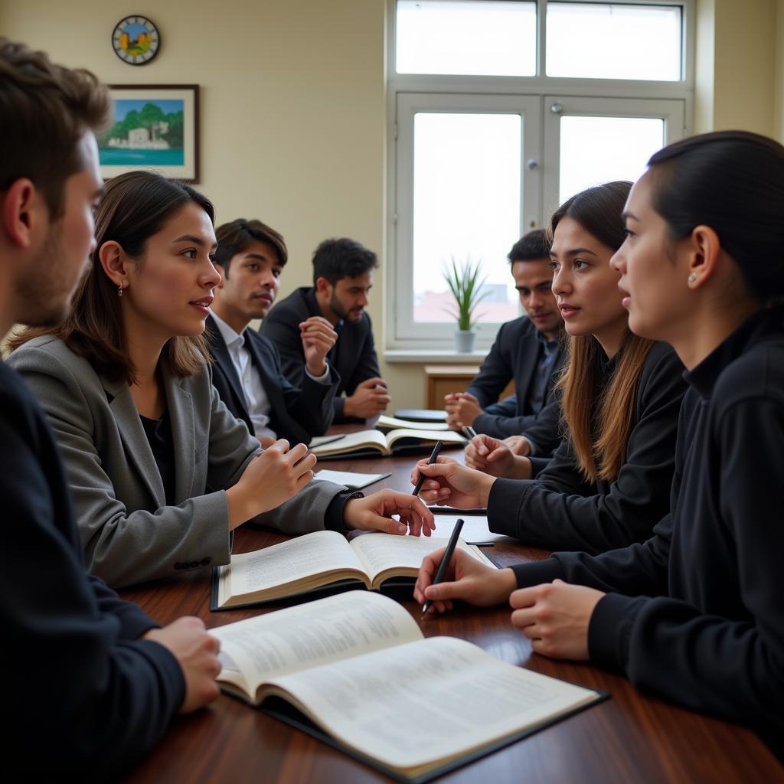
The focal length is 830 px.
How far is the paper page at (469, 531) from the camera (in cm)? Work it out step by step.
Endpoints: (432, 531), (507, 537)
Real size ~ 14.2 cm
Apparent size = sqrt((507 - 432)**2 + (537 - 531)**2) = 75 px
Depth = focal length * real size / apparent size = 830 * 14.2 / 75 = 157.1 cm
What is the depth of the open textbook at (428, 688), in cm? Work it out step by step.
Endpoints: (212, 631), (599, 700)
Real size ~ 39.5 cm
Apparent size = sqrt((599 - 212)**2 + (700 - 631)**2) = 393 px
Depth = focal length * real size / apparent size = 830 * 39.5 / 393 = 83.4 cm
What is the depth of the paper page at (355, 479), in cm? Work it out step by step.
Endpoints: (315, 474), (383, 479)
Real size ~ 16.8 cm
Apparent size = sqrt((383 - 315)**2 + (479 - 474)**2) = 68 px
Depth = focal length * real size / apparent size = 830 * 16.8 / 68 = 205.1 cm
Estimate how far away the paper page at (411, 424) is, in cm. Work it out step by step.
Endpoints: (376, 421), (447, 430)
Real size ~ 26.0 cm
Apparent size = sqrt((447 - 376)**2 + (430 - 421)**2) = 72 px
Depth = focal length * real size / apparent size = 830 * 26.0 / 72 = 299.7 cm
